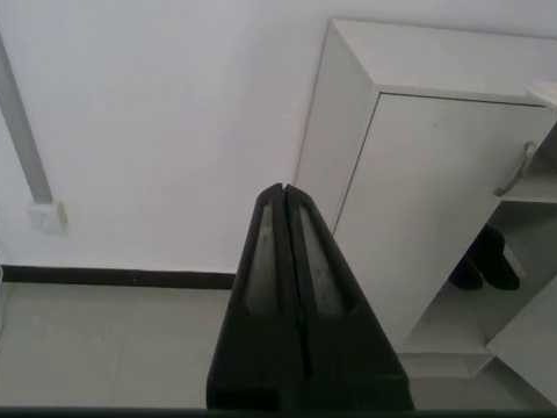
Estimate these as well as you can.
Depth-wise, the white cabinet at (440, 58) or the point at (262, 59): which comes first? The white cabinet at (440, 58).
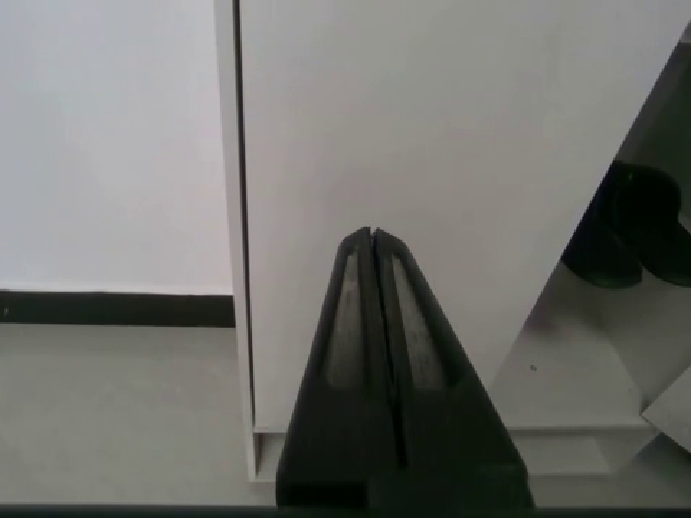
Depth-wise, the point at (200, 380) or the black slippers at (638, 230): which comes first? The black slippers at (638, 230).
